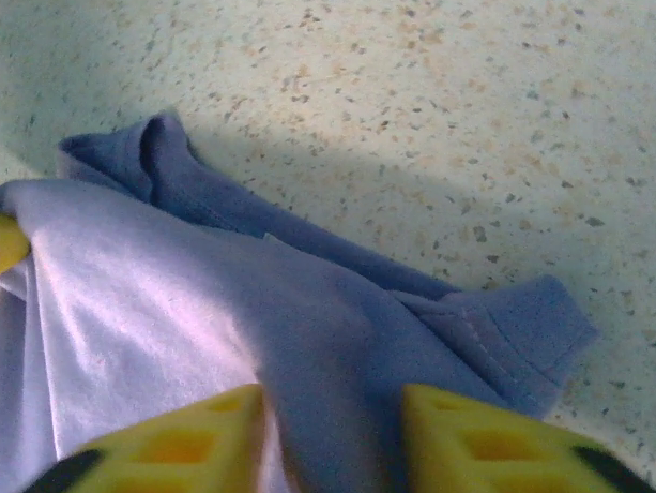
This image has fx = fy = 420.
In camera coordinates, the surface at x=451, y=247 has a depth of 5 in.
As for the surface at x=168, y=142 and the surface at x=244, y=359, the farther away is the surface at x=168, y=142.
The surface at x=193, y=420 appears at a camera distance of 3 in.
